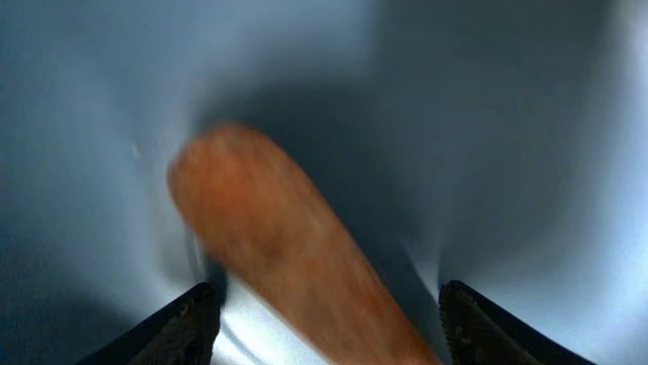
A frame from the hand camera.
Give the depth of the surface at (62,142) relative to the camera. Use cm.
8.4 cm
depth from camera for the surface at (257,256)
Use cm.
8.6 cm
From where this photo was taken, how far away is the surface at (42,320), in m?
0.096 m
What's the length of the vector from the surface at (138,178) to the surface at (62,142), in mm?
20 mm
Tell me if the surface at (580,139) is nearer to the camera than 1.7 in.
No
